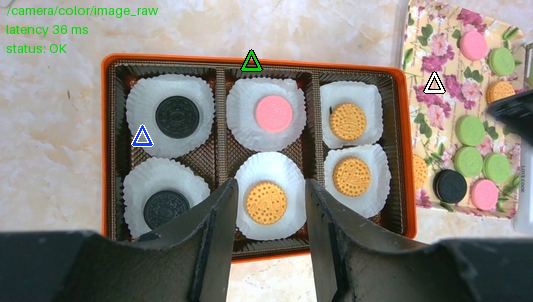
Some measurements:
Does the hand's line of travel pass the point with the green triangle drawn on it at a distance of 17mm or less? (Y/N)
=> N
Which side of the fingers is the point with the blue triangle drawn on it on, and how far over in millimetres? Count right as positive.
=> -134
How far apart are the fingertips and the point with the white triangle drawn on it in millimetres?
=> 355
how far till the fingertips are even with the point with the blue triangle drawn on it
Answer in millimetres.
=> 112
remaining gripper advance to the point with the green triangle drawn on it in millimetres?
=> 167
